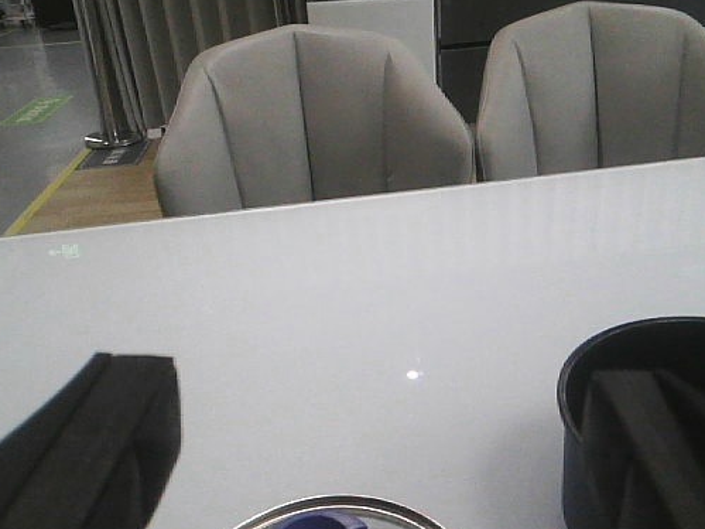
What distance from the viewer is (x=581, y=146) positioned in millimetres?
1174

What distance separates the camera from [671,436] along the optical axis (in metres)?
0.091

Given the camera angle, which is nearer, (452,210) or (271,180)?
(452,210)

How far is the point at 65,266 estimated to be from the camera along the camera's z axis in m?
0.754

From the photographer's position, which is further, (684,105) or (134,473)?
(684,105)

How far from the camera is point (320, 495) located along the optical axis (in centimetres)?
43.1

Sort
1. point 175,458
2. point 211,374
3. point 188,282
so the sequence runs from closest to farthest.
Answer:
point 175,458 → point 211,374 → point 188,282

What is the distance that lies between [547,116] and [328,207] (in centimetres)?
49.2

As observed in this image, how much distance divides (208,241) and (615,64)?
773 mm

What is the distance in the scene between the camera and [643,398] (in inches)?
3.85

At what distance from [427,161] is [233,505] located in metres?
0.736

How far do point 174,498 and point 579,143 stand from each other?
3.127 ft

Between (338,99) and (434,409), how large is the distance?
0.728 meters

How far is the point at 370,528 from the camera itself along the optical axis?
15.93 inches

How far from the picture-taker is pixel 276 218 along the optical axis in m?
0.830

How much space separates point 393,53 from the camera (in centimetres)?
110.4

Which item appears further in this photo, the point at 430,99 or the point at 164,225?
the point at 430,99

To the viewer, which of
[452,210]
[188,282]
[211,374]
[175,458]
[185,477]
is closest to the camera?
[175,458]

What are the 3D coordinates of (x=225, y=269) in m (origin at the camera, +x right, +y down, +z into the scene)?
(-0.131, 0.005, 0.723)

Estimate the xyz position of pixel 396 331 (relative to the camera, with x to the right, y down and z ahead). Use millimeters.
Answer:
(37, 57, 591)

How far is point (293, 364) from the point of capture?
0.562m

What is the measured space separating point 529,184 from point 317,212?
0.271 metres

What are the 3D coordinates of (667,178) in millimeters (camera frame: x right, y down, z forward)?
(391, -106, 844)
